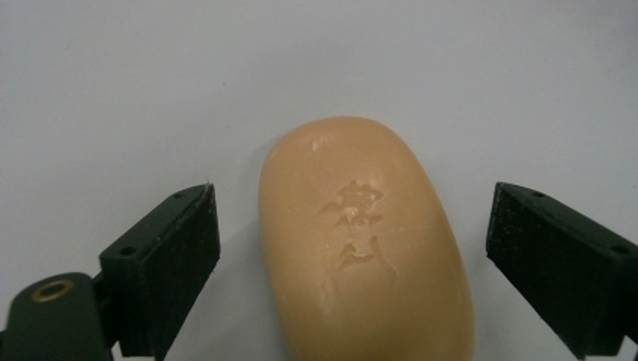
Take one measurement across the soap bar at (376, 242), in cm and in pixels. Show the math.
Physical span ≈ 5.5 cm
Edge pixels: (267, 262), (451, 229)
Span in the image = √((451 - 267)² + (262 - 229)²) = 187 px
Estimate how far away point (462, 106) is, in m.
0.14
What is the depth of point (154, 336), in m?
0.06
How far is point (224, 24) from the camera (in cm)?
16.1
